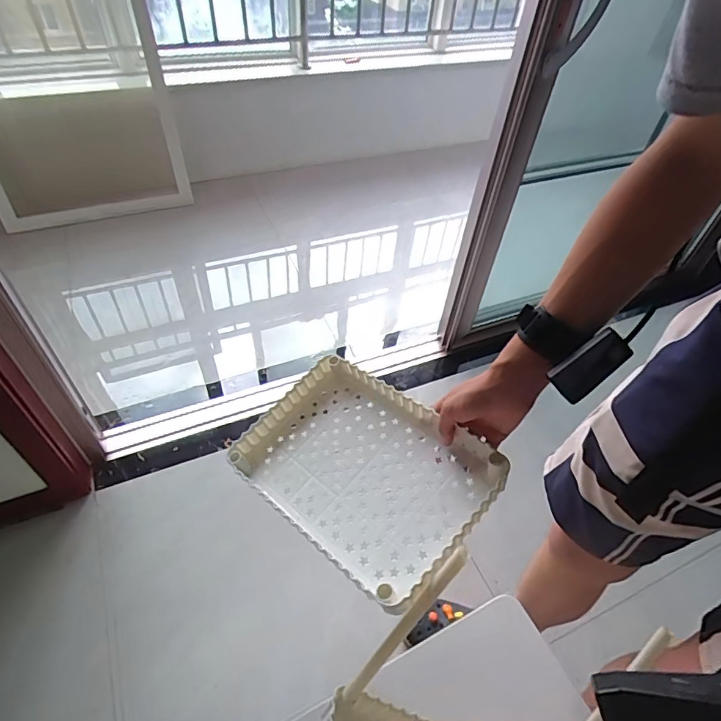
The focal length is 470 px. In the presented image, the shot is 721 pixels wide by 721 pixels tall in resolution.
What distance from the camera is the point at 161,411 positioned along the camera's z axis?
1370mm

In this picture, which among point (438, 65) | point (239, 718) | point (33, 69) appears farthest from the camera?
point (438, 65)

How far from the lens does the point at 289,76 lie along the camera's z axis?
2056 mm

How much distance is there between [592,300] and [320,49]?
2308 millimetres

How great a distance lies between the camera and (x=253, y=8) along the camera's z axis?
2126mm

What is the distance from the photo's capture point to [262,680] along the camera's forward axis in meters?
0.947

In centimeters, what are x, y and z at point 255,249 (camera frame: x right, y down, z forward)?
(-59.6, -62.7, 266.4)

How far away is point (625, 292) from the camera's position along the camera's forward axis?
42.3 cm

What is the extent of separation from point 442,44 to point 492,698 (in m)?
2.780

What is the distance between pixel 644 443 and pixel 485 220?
927mm

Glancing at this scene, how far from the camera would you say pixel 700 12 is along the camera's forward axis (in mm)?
273

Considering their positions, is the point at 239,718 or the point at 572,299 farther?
the point at 239,718

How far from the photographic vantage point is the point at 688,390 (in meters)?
0.431

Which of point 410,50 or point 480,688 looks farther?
point 410,50

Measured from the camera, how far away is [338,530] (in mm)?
514

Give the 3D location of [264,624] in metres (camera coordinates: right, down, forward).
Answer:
(-0.204, 0.564, 1.004)

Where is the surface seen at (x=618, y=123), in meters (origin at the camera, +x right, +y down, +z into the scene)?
(0.657, -0.603, 1.199)

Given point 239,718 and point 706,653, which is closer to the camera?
point 706,653

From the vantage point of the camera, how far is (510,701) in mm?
591

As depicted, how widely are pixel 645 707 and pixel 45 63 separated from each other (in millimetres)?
2520

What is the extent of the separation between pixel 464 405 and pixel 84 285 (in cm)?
247.4

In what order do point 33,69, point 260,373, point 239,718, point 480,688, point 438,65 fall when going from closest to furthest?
1. point 480,688
2. point 239,718
3. point 260,373
4. point 33,69
5. point 438,65

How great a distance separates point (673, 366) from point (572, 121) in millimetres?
902
